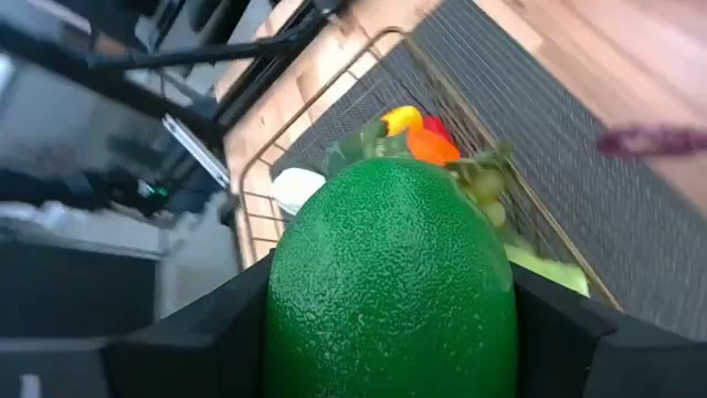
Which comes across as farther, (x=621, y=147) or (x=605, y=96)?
(x=605, y=96)

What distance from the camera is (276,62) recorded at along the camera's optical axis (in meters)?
0.610

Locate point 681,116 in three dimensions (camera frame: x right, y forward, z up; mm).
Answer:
(243, 259, 62)

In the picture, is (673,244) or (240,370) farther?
(673,244)

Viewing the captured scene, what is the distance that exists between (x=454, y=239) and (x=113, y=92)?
64.1cm

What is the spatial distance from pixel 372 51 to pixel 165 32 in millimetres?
701

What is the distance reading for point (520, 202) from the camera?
0.312 m

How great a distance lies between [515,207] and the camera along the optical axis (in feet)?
1.032

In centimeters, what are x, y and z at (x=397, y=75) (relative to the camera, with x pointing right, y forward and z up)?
(6.1, 44.8, 15.7)

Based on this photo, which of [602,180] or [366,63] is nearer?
[602,180]

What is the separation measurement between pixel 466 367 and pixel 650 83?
32.2 centimetres

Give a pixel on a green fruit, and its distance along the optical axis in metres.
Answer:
(389,289), 0.071 metres

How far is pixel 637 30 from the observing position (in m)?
0.292

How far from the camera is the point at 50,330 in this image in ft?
5.973

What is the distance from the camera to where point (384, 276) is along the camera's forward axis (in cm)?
7.2

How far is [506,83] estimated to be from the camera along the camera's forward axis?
35.2cm

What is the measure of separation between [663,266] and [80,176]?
885 mm

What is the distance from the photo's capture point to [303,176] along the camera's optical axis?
35.9 cm
